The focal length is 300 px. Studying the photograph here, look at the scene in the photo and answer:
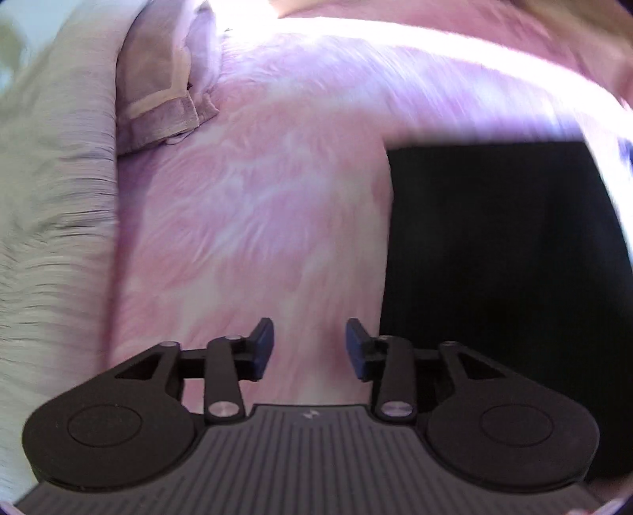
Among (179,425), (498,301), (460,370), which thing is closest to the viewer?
(179,425)

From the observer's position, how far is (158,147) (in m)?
0.40

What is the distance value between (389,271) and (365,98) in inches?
9.81

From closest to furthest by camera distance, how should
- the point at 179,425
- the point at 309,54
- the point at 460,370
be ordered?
the point at 179,425 → the point at 460,370 → the point at 309,54

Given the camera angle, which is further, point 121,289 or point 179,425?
point 121,289

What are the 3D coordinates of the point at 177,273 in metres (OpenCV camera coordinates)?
(-0.145, 0.012, 0.283)

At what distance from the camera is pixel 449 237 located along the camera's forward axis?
0.731 ft

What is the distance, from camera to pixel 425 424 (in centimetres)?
5.7

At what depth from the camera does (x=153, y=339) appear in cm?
26.1

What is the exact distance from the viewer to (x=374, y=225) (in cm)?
26.0

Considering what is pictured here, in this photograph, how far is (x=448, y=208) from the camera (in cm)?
23.1

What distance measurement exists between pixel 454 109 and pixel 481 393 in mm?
347

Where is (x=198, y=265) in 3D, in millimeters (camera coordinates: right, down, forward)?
(-117, 3, 279)

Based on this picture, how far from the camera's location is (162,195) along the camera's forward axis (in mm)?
343

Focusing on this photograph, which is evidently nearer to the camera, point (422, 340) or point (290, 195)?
point (422, 340)

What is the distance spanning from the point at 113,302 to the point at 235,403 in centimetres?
32.7

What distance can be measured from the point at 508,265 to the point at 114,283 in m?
0.42

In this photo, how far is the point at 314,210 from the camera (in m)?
0.28

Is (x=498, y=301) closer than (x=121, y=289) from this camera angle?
Yes

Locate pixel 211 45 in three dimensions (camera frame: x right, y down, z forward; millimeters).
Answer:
(-207, -427, 434)

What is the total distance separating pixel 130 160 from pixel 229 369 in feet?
1.58

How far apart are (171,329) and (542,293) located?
33.3cm

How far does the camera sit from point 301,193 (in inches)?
11.42
